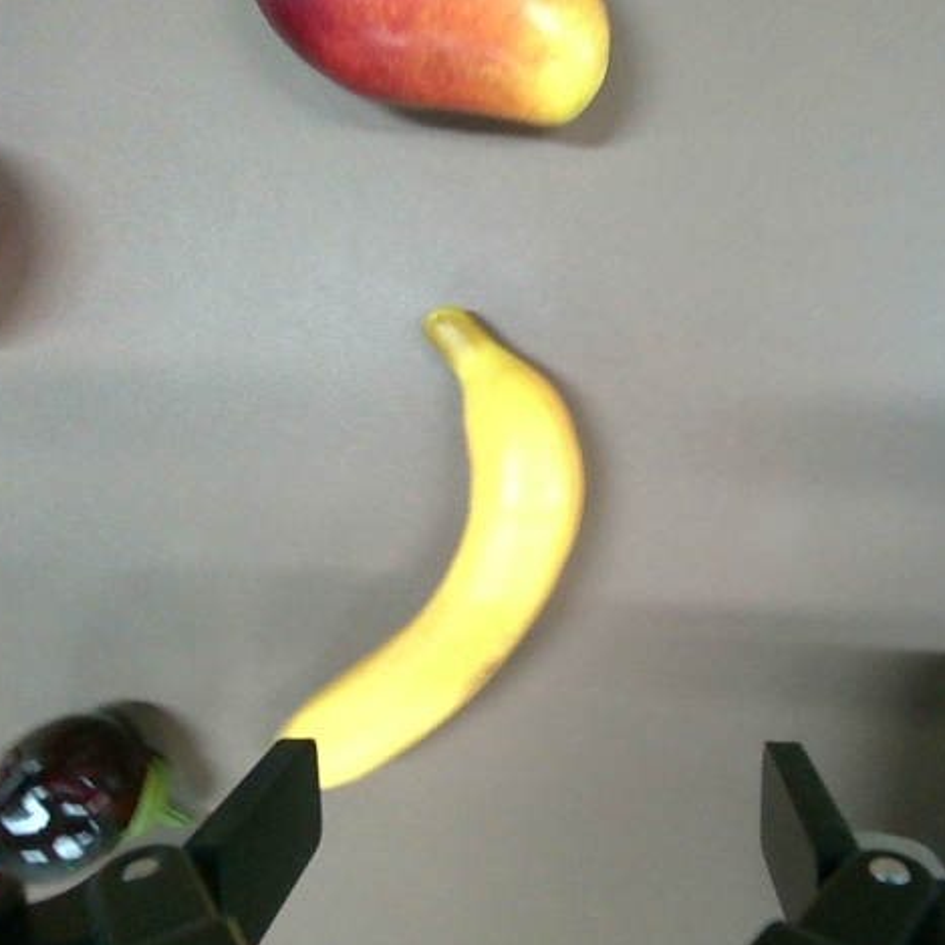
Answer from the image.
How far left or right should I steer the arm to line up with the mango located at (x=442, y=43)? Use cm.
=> 3 cm left, roughly.
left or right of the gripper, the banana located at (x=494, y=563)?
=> Pretty sure it's left.
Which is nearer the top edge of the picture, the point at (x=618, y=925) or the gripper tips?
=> The gripper tips are nearer the top of the picture than the point at (x=618, y=925).
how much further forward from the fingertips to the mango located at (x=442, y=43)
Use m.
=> Roughly 0.09 m ahead of the tips.
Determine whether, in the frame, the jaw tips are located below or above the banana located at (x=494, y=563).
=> In the frame, the jaw tips are below the banana located at (x=494, y=563).
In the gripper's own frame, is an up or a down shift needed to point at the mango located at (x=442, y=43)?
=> Shift up.
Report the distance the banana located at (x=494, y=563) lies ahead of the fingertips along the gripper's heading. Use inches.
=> Close to 4 in.
